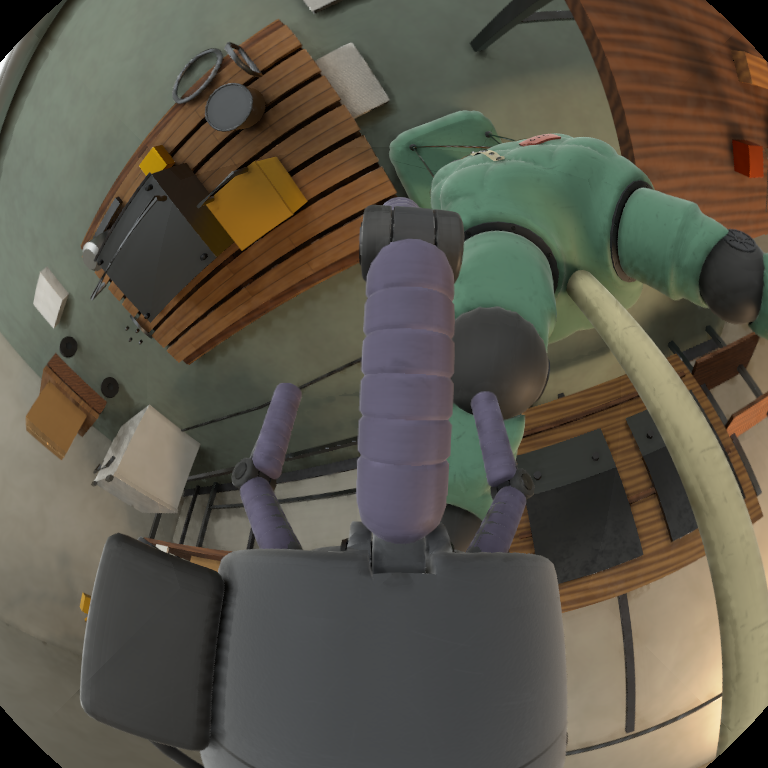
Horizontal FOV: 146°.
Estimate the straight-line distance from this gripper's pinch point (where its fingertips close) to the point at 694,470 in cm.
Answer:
28.2

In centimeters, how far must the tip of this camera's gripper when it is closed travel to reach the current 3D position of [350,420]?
228.3

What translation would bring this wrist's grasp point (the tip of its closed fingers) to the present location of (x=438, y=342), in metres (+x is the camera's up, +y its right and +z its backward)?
(-0.010, 0.004, 0.091)

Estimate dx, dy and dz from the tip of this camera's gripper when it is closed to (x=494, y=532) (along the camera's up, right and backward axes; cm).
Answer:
(-6.6, 3.5, 4.0)

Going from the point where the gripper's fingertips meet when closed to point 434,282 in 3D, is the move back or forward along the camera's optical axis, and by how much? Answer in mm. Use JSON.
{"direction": "back", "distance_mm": 90}

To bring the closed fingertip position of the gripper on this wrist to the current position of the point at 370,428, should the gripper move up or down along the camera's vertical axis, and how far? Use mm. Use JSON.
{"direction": "down", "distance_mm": 21}

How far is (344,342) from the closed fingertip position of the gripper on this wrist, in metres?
1.714

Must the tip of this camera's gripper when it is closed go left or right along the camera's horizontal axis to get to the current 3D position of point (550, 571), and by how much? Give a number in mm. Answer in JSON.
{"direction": "right", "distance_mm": 28}

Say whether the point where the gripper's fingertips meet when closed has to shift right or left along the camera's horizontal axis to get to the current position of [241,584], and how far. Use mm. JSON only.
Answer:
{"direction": "left", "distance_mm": 26}

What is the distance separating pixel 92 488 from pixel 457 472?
4.816 m

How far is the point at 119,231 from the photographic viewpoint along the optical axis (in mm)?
849

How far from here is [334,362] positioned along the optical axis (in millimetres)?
1931

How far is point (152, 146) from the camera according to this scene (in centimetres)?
78.3

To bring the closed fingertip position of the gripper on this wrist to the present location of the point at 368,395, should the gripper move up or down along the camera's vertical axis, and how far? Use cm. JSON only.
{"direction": "down", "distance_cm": 1.7}

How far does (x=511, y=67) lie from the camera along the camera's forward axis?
0.671 metres

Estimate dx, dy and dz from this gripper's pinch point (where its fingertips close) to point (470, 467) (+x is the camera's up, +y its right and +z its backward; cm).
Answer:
(-8.7, 7.2, -11.7)

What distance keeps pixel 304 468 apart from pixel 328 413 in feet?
3.428

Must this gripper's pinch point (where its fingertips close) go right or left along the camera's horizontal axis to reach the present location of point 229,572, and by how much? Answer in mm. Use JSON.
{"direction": "left", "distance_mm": 30}

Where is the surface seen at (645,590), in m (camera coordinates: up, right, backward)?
(-1.251, 1.585, -1.018)

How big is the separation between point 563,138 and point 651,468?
165.8 centimetres
